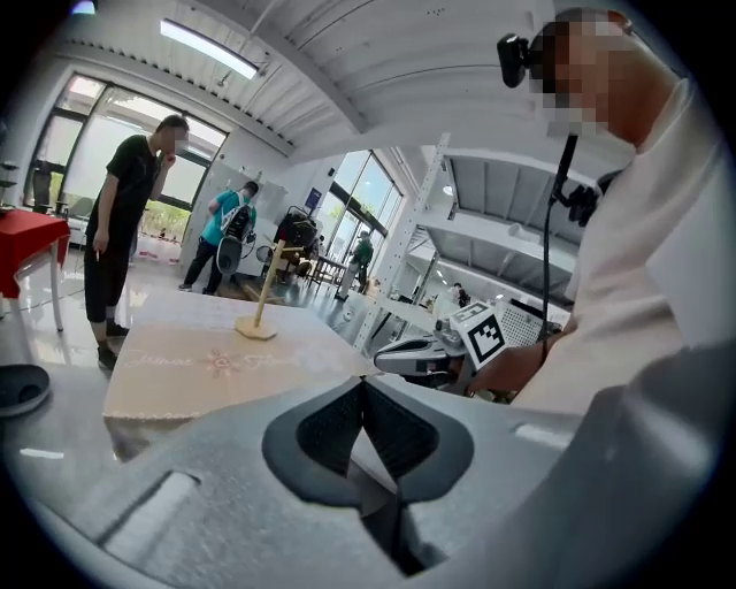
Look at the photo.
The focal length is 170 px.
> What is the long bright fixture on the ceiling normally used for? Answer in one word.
Lighting
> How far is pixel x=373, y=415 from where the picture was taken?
Close to 90 millimeters.
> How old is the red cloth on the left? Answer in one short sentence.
I can't tell its age from a photo.
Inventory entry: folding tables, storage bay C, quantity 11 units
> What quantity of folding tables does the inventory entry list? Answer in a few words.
11 units
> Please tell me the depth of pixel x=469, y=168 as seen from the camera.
Somewhere near 748 millimeters.
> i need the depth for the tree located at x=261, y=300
Maybe 564 millimeters.
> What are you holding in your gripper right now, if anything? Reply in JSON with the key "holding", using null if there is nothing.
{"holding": null}
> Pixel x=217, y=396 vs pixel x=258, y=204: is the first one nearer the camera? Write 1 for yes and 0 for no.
1
